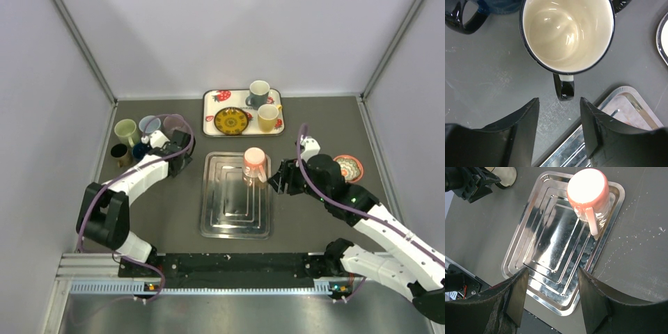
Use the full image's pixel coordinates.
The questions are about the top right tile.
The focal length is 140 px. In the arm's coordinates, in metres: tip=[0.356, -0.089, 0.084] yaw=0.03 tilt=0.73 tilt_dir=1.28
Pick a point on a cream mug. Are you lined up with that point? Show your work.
Cream mug: at (567, 31)
Where the gripper would land, going straight down: (557, 99)
Offset right in the picture ≈ 0.029 m
Offset up in the picture ≈ 0.084 m
Picture right, in the arm's axes = (cos(yaw), sin(yaw)) = (cos(0.03), sin(0.03)) = (1.000, 0.030)
Picture up, in the arm's axes = (-sin(yaw), cos(yaw)) = (-0.030, 1.000)
Move = offset right * picture right + offset up * picture up = 0.029 * (1.000, 0.030) + 0.084 * (-0.030, 1.000) = (0.026, 0.085) m
Goal = tip + move = (0.356, -0.089) + (0.026, 0.085) = (0.382, -0.004) m
Distance to move = sqrt(0.026^2 + 0.085^2) = 0.089 m
Lined up (within 0.02 m)? 0.089 >= 0.02, so no
